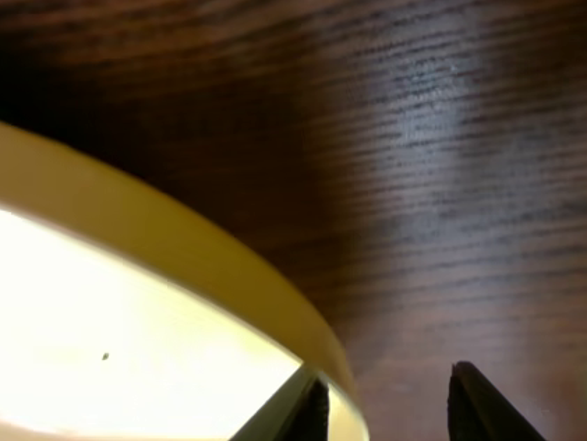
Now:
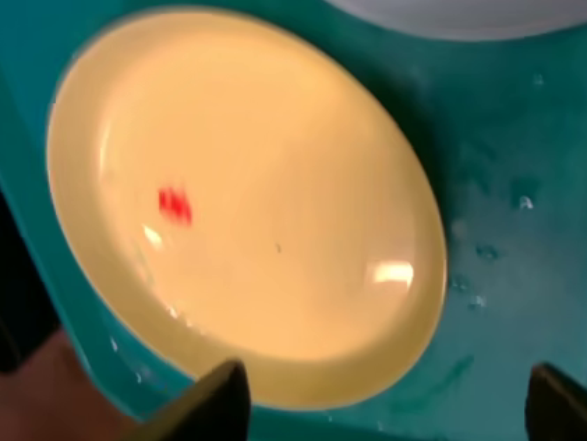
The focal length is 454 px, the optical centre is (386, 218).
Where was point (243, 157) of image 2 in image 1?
out of view
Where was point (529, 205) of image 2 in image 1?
out of view
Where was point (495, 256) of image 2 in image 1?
out of view
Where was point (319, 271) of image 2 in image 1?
out of view
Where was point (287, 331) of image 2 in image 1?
out of view
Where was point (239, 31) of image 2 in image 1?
out of view
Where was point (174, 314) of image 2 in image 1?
out of view
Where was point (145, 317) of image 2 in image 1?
out of view
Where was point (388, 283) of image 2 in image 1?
out of view
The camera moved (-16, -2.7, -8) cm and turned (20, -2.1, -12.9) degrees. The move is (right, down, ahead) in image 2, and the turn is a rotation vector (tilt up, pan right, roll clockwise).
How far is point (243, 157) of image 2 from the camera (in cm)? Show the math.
Match in image 1: out of view, so can't triangulate
Depth ≈ 19.6 cm
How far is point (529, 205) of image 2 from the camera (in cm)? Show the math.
Match in image 1: out of view, so can't triangulate
Depth ≈ 17.5 cm
